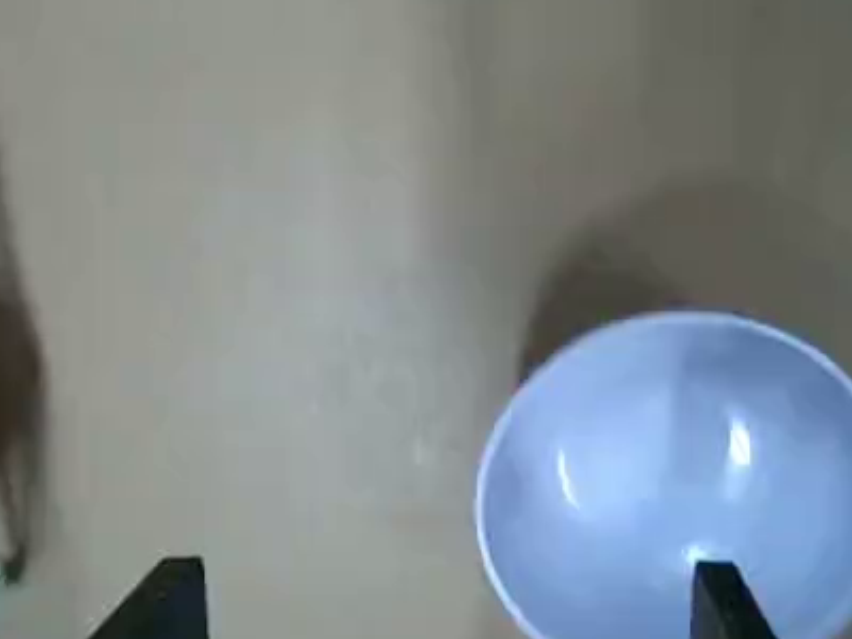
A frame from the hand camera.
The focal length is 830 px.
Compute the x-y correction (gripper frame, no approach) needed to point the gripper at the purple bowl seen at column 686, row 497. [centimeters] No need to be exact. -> 7cm right, 4cm down.
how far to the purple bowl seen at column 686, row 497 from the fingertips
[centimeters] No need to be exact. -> About 16cm.
